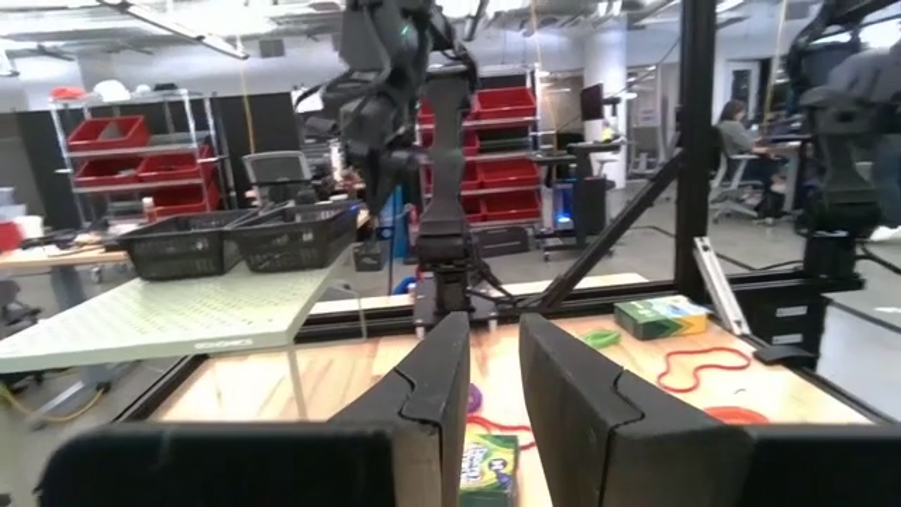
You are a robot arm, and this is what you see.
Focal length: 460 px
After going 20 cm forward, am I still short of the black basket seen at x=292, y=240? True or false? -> True.
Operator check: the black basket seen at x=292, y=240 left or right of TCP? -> Left, judging by the image.
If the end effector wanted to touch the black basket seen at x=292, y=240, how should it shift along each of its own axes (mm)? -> Go 180 mm to the left, 89 mm down and 353 mm forward.
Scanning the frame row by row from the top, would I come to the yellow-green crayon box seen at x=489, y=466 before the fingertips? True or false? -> False.
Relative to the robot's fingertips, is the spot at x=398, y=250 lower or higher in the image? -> The spot at x=398, y=250 is higher in the image.
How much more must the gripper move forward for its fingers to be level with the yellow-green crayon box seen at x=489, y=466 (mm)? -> 182 mm along the approach axis.
